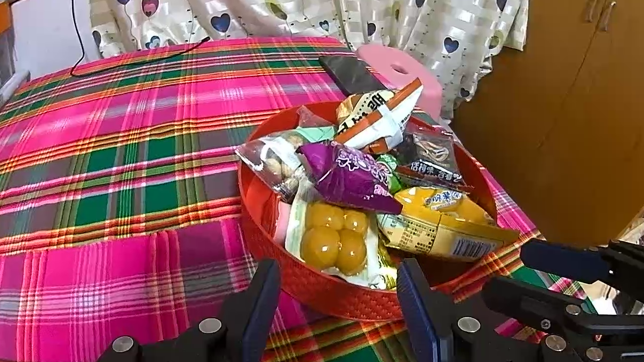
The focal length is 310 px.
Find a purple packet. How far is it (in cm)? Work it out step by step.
Pixel: (353, 174)
Opposite edges: (342, 207), (355, 149)
Size in the image = √((355 - 342)² + (207 - 149)²) = 59 px
Actual size ≈ 3.9 cm
Distance from the camera = focal length · actual size / size in the image = 310 · 3.9 / 59 = 20.5 cm
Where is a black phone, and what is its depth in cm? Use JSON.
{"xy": [351, 75], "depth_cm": 48.8}
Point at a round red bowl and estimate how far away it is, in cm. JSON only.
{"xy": [338, 295], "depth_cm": 17.3}
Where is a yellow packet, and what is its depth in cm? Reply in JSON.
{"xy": [442, 223], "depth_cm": 18.8}
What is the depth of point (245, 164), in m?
0.222
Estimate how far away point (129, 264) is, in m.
0.195
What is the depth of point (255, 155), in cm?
22.4
